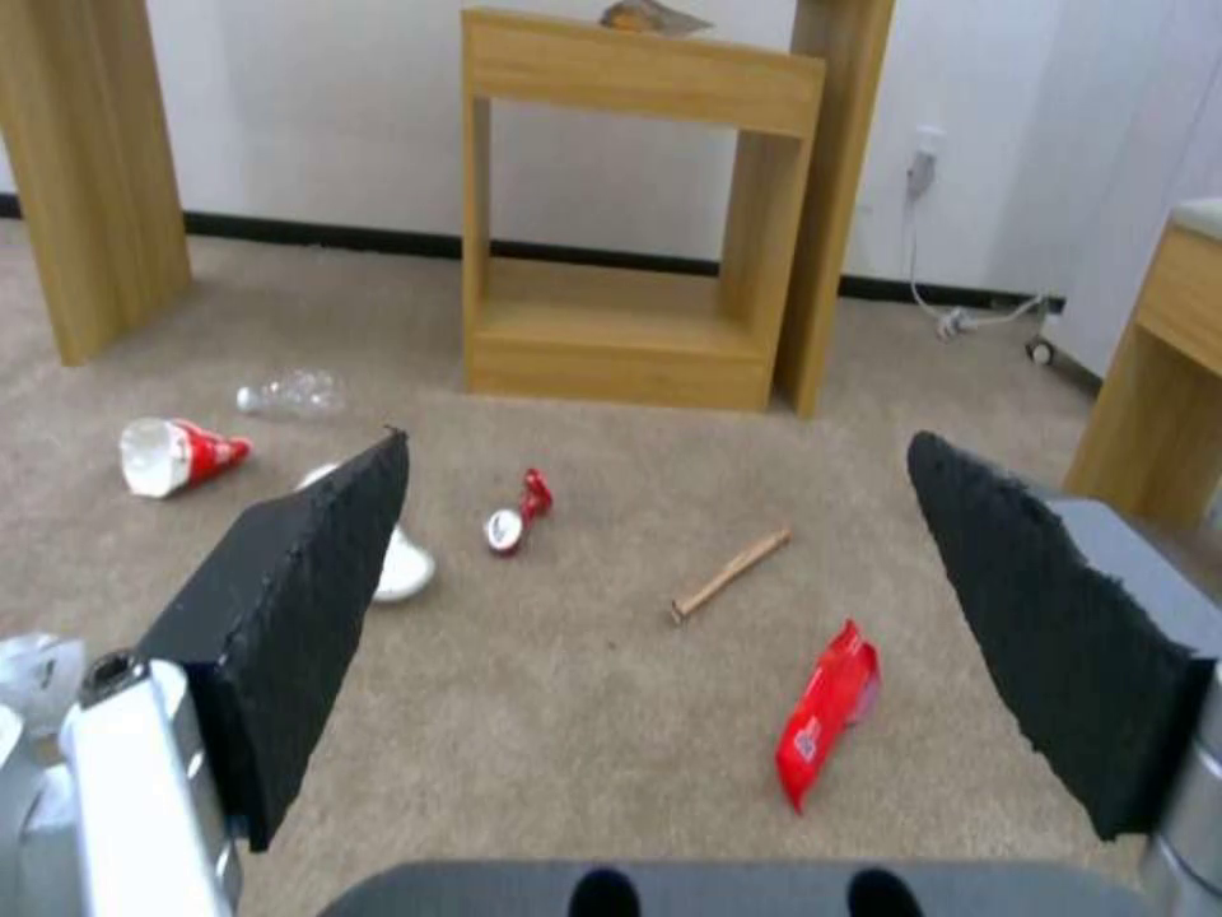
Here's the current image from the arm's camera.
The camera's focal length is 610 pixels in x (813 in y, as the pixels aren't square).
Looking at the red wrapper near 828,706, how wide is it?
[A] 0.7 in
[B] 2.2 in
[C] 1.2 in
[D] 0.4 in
[B] 2.2 in

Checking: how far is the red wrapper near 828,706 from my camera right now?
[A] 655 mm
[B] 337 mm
[A] 655 mm

